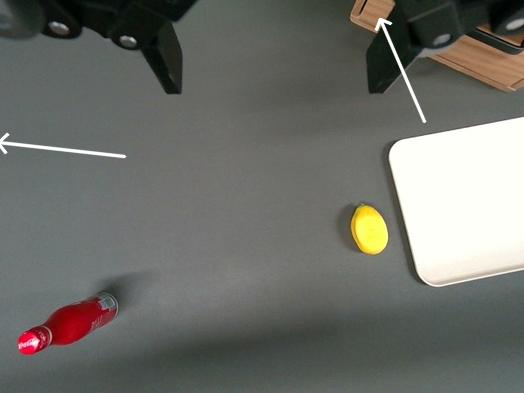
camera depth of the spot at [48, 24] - 9 cm.
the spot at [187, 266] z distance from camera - 56 cm.
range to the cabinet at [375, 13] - 57 cm.
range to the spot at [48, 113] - 60 cm.
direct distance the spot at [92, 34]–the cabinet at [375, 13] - 54 cm.
